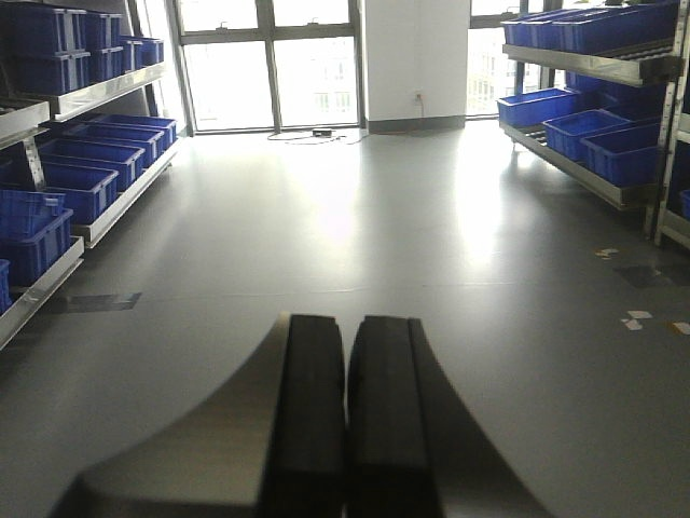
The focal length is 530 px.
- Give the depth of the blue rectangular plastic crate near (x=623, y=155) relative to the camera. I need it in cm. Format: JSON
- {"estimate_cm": 240.1}
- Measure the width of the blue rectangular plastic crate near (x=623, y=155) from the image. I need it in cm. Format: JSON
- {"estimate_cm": 35.6}
